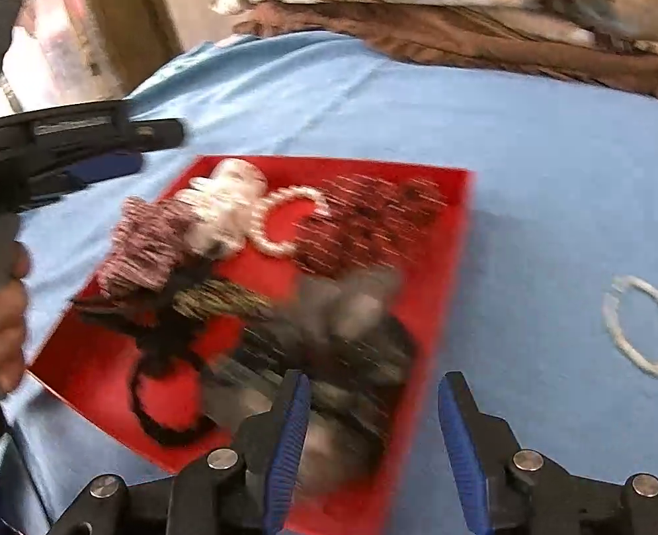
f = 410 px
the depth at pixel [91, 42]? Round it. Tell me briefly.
About 82 cm.

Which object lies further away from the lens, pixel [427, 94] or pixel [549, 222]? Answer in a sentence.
That would be pixel [427, 94].

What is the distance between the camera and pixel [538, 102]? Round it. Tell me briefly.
37 cm from the camera.

